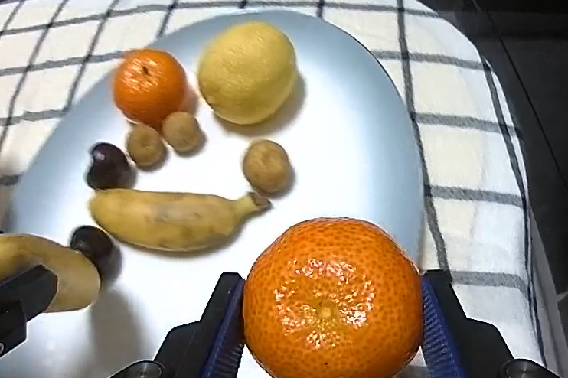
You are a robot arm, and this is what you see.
Determine the bigger item in real life: the tangerine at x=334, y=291 or the lemon.
Options: the tangerine | the lemon
Answer:
the lemon
To reach the tangerine, which is stationary, would the lemon move closer to the camera or farther from the camera?
Options: farther | closer
Answer:
closer
Taking the lemon as the starting point, is the tangerine up or down in the frame?
Options: up | down
Answer:
down
